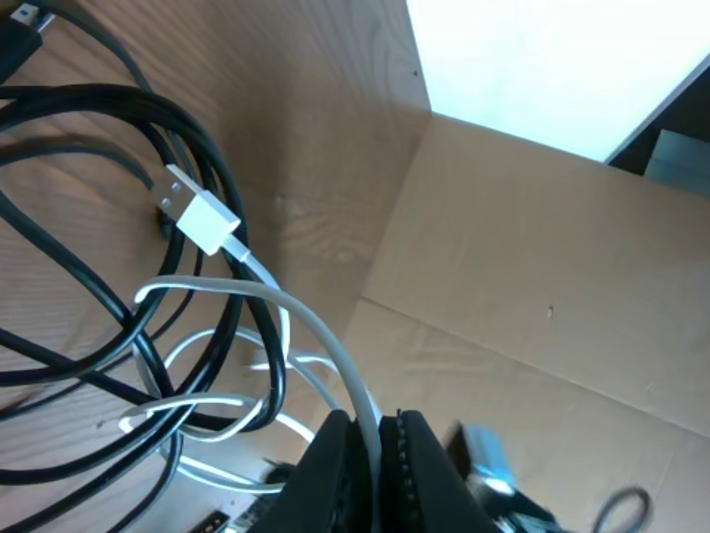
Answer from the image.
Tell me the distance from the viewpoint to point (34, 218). 24.8 cm
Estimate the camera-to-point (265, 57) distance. 38.2 cm
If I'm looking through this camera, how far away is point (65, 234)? 27.0 cm
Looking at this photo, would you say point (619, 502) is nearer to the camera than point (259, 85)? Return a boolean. False
